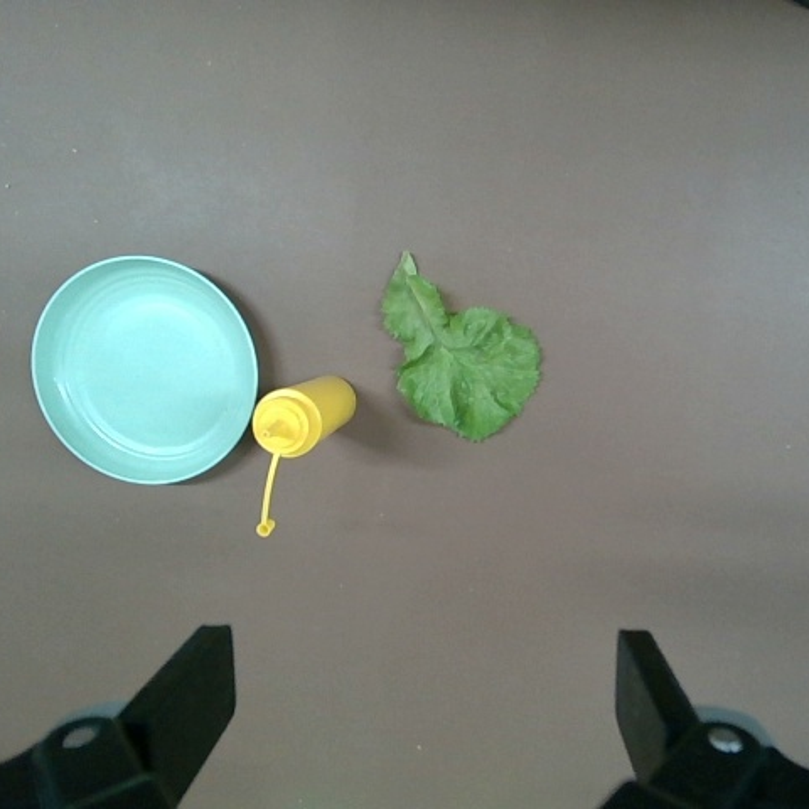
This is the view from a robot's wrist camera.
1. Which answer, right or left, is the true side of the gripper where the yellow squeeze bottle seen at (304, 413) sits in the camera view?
left
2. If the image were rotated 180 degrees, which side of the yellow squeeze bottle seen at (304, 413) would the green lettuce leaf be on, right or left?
left
